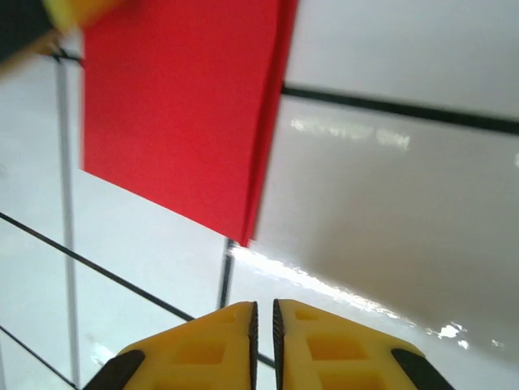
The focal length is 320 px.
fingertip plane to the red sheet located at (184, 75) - 53 millimetres
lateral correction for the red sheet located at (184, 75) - left
